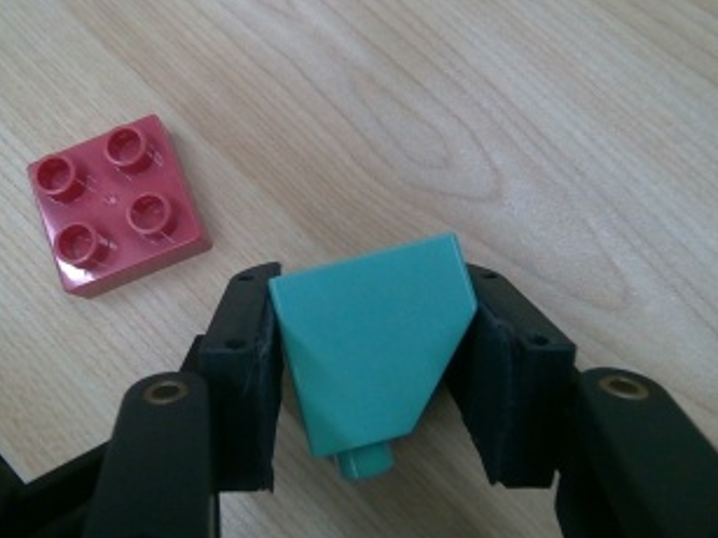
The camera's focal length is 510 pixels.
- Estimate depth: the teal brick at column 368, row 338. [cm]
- 7.8 centimeters
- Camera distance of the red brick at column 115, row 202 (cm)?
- 10.5 centimeters
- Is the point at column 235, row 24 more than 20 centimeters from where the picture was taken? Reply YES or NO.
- NO
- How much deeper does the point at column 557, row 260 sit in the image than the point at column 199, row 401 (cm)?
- 5.4 centimeters
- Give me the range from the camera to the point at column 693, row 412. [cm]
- 11.2 centimeters
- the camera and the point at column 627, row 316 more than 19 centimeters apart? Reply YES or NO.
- NO
